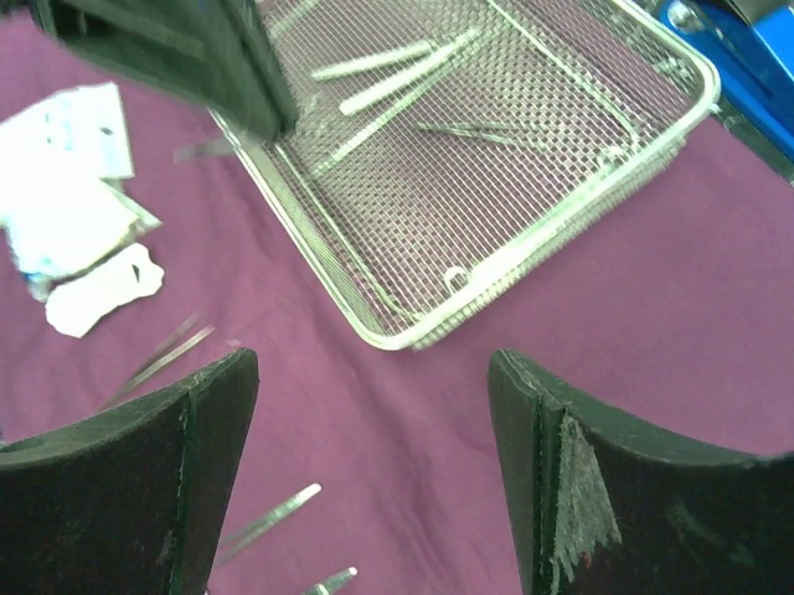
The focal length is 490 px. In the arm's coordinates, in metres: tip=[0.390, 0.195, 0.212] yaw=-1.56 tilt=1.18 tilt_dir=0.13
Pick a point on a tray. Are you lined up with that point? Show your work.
Tray: pixel (423, 197)
Where the gripper would land, going straight down: (459, 402)
Gap right in the image: about -0.019 m
Gap up in the image: about 0.152 m
Image right, in the arm's axes = (cos(yaw), sin(yaw)) = (cos(-1.56), sin(-1.56)) = (0.011, -1.000)
Image up, in the arm's axes = (-sin(yaw), cos(yaw)) = (1.000, 0.011)
Move = gap right * image right + gap up * image up = -0.019 * (0.011, -1.000) + 0.152 * (1.000, 0.011) = (0.152, 0.021) m
New position = tip + move = (0.390, 0.195) + (0.152, 0.021) = (0.542, 0.216) m
Distance to move = sqrt(0.152^2 + 0.021^2) = 0.153 m
Lined up (within 0.02 m)? 0.153 >= 0.02, so no
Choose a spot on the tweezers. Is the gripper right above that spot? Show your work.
Tweezers: pixel (169, 352)
Where the gripper would land, going straight down: (459, 402)
Gap right in the image: about -0.236 m
Gap up in the image: about 0.047 m
Image right, in the arm's axes = (cos(yaw), sin(yaw)) = (cos(-1.56), sin(-1.56)) = (0.011, -1.000)
Image up, in the arm's axes = (-sin(yaw), cos(yaw)) = (1.000, 0.011)
Move = gap right * image right + gap up * image up = -0.236 * (0.011, -1.000) + 0.047 * (1.000, 0.011) = (0.044, 0.237) m
New position = tip + move = (0.390, 0.195) + (0.044, 0.237) = (0.434, 0.432) m
Distance to move = sqrt(0.044^2 + 0.237^2) = 0.241 m
Lined up (within 0.02 m)? 0.241 >= 0.02, so no
